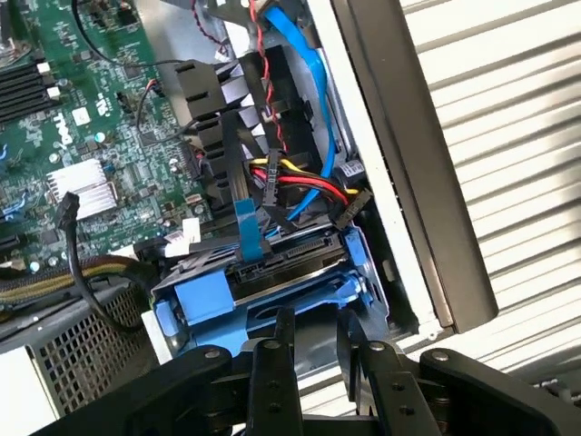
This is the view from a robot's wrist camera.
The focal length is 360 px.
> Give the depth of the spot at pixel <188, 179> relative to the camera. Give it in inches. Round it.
12
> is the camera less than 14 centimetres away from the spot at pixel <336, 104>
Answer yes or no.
No.
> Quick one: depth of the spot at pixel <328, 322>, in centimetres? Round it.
24
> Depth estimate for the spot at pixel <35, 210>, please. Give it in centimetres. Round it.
31
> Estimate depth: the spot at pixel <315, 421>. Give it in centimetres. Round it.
8
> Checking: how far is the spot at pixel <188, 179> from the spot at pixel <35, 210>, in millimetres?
133
